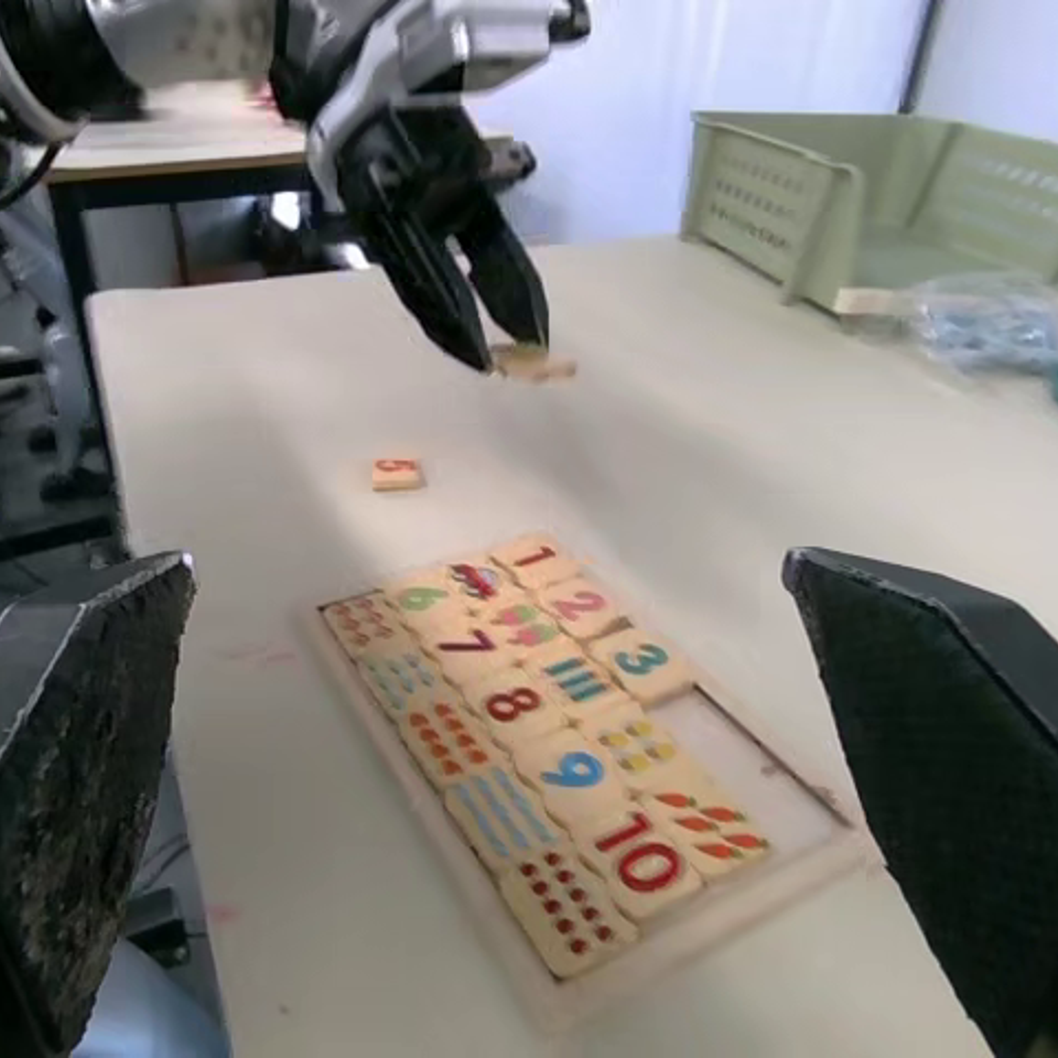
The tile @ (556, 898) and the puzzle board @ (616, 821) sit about 0.035 metres from each other.
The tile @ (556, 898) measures 0.027 metres across.
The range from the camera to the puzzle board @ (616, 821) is 0.271 metres.
